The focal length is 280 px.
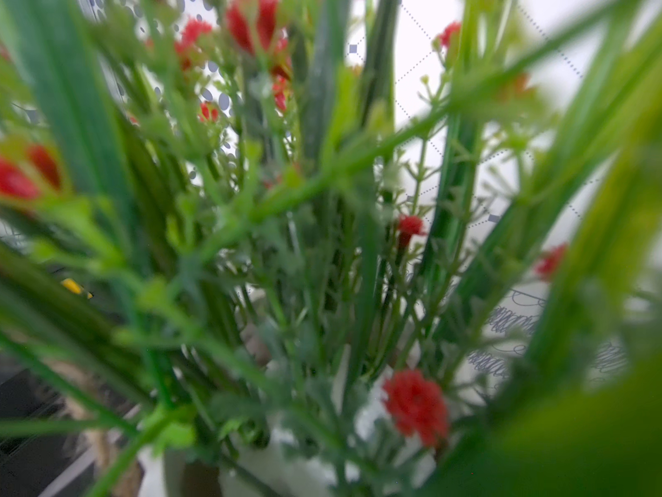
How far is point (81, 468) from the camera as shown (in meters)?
0.349

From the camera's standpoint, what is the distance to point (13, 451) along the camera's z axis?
274 mm

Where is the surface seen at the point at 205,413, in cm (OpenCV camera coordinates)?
(-4.2, 5.0, 9.0)

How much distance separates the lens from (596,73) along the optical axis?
6.5cm

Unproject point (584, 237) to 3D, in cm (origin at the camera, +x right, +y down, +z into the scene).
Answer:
(5.4, -0.2, 6.3)

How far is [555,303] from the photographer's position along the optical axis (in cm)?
6.7

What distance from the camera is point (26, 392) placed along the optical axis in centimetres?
28.2

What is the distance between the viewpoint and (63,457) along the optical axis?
334 millimetres

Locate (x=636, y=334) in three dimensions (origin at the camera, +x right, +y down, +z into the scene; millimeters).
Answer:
(54, 14, 53)

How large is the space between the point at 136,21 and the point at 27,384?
40.9 cm

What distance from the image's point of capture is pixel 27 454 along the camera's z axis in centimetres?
29.1

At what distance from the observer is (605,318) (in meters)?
0.060

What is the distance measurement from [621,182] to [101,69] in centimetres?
10.6

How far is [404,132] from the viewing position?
0.207ft

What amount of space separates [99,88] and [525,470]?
115 mm
